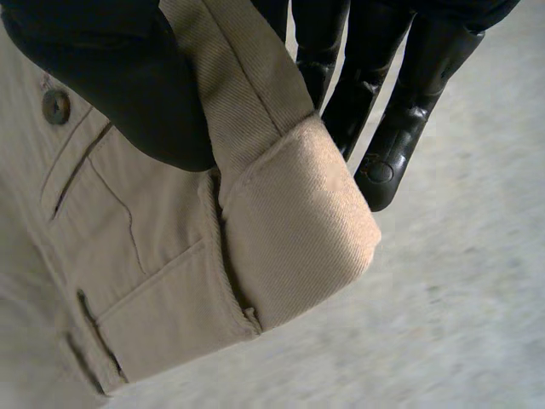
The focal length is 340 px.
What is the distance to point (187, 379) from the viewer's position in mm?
511

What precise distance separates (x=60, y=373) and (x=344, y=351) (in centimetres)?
44.2

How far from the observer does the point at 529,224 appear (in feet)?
2.467

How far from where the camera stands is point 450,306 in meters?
0.655

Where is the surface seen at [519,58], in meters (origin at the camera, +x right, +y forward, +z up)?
(0.664, 0.882, 0.380)

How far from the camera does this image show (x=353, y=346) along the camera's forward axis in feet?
1.921

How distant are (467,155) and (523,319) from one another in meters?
0.364

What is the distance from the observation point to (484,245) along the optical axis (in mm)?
709

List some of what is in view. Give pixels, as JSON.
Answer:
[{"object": "button", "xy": [57, 106]}]

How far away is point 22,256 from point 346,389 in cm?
55.3

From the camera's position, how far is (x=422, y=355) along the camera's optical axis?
615 mm

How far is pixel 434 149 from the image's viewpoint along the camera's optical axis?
0.738 m

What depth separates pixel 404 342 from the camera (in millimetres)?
613

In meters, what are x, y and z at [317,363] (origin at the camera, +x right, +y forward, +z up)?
(0.080, 0.558, -0.270)

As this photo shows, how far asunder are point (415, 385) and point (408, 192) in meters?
0.365

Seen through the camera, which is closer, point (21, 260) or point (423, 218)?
point (21, 260)
